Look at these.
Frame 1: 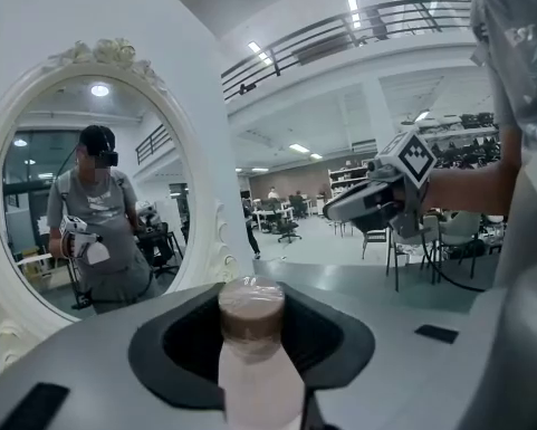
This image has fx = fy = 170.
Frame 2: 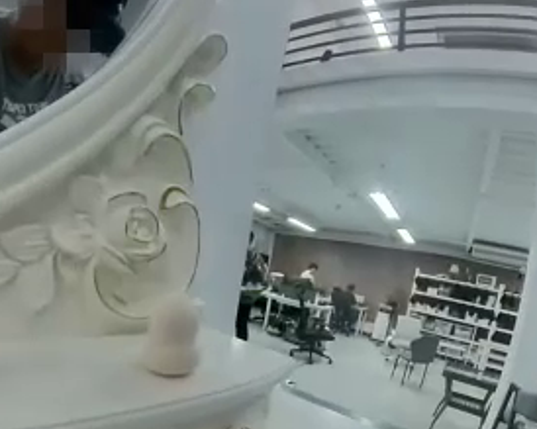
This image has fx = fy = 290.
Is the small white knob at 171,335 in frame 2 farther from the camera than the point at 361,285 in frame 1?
No.

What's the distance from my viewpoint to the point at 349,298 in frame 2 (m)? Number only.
4.32

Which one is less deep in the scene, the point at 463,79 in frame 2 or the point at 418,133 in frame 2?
point at 463,79 in frame 2

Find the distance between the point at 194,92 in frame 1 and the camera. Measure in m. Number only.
0.45

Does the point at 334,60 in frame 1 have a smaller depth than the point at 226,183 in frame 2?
No.

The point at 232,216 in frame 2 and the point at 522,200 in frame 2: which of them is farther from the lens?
point at 522,200 in frame 2

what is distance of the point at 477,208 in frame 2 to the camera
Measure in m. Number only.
3.36

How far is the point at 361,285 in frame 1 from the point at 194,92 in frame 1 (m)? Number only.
2.28

